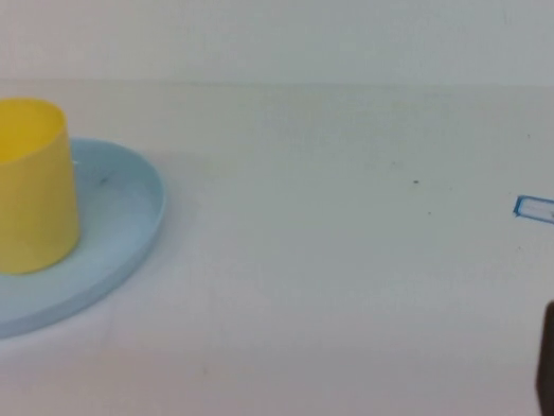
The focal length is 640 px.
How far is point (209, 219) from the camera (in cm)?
42.6
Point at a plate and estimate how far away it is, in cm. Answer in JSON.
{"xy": [118, 224], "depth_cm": 42.3}
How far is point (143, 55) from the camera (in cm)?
58.7
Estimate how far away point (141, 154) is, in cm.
49.0
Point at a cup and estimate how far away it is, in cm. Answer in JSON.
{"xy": [35, 184], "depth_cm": 35.3}
